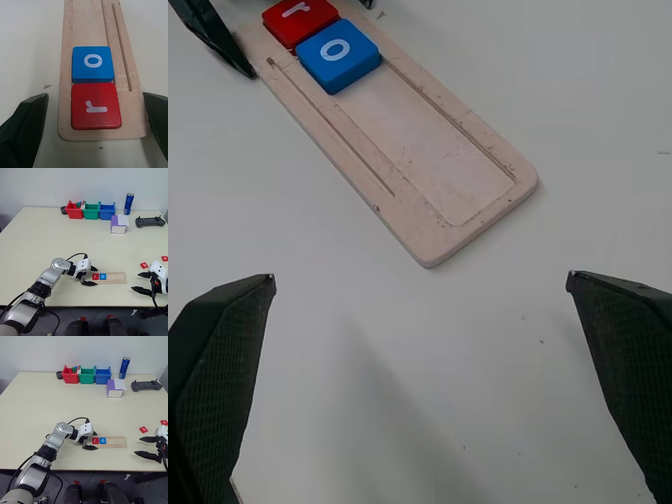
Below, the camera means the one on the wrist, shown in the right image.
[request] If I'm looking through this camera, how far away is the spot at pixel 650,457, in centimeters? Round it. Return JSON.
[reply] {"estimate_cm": 8}
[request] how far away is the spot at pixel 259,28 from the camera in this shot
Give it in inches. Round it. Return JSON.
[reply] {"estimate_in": 9}
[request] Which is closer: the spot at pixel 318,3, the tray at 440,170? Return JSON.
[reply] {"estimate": "tray at 440,170"}
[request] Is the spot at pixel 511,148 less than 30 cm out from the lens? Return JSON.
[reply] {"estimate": true}
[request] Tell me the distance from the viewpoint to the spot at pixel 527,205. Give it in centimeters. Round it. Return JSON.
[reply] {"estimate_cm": 19}
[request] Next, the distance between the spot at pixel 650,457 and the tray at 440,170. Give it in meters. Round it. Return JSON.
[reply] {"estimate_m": 0.14}
